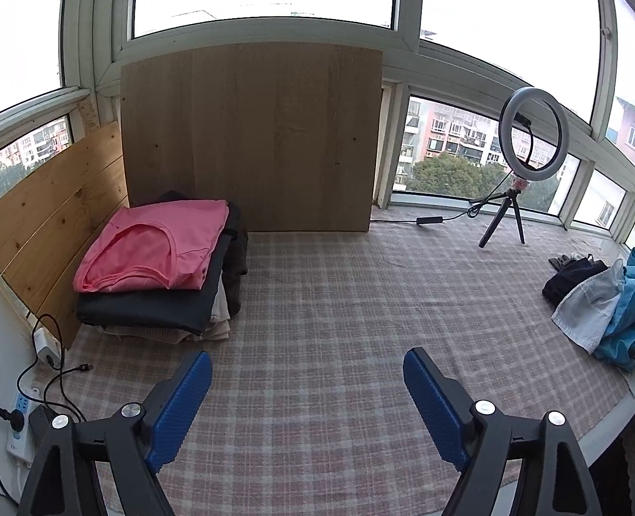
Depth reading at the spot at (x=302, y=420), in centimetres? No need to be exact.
about 32 centimeters
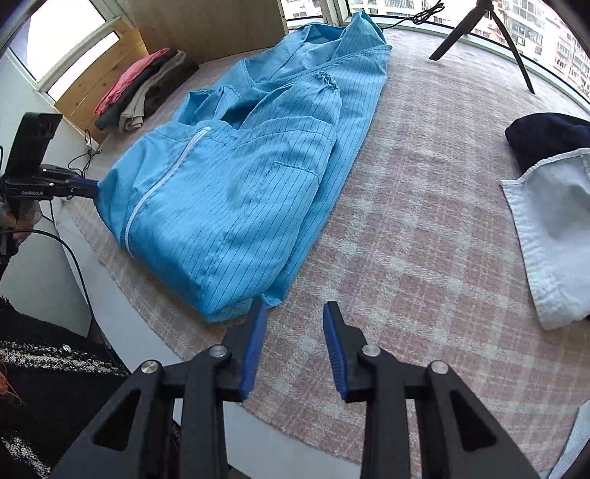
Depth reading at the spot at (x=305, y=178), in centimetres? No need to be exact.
about 18 centimeters
